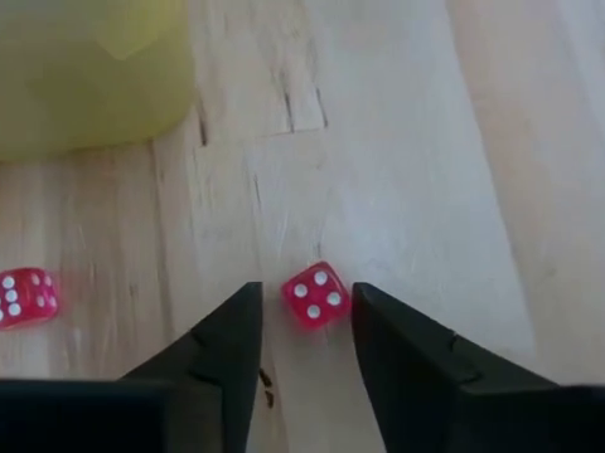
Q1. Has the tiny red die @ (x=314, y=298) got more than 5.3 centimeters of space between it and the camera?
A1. Yep.

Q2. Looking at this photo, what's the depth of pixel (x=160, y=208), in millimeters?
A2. In this image, the depth of pixel (x=160, y=208) is roughly 116 millimeters.

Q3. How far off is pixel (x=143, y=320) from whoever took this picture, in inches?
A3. The distance between the lens and pixel (x=143, y=320) is 4.3 inches.

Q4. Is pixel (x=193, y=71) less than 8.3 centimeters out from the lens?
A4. Nope.

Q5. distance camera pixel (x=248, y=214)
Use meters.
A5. Along the camera's viewing axis, pixel (x=248, y=214) is 0.117 meters out.

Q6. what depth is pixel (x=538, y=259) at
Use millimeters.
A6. The camera is separated from pixel (x=538, y=259) by 119 millimeters.

